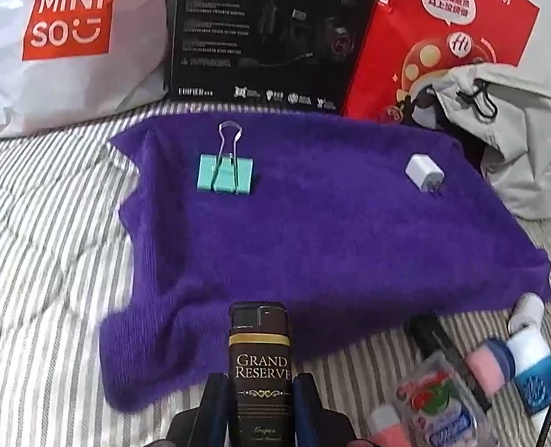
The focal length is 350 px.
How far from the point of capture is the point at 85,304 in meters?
0.187

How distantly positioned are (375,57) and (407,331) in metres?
0.314

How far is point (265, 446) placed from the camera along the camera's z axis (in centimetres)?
9.6

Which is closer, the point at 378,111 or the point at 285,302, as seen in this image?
the point at 285,302

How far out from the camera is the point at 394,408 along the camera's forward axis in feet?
0.564

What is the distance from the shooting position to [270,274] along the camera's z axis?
22.2 centimetres

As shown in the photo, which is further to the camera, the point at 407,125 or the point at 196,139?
the point at 407,125

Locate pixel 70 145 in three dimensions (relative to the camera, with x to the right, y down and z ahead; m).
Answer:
(-0.207, -0.091, 0.307)

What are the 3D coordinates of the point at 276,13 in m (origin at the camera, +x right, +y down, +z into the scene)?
(0.004, -0.235, 0.331)

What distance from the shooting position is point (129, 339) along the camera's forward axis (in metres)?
0.134

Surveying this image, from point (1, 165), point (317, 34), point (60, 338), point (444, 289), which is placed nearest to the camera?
point (60, 338)

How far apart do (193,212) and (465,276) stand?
0.198 metres

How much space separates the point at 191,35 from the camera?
336 mm

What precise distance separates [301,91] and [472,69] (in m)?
0.208

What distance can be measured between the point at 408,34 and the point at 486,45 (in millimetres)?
115

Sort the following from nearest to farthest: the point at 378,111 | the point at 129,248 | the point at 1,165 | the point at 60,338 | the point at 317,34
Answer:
1. the point at 60,338
2. the point at 129,248
3. the point at 1,165
4. the point at 317,34
5. the point at 378,111

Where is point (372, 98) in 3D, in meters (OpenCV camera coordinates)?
(0.119, -0.160, 0.400)

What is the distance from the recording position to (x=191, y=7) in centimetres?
31.2

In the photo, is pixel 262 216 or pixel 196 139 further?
pixel 196 139

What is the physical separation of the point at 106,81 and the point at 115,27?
2.44 inches

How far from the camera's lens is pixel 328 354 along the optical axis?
191mm

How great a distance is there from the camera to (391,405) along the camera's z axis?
17.3cm

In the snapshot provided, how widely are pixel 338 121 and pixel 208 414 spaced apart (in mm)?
313
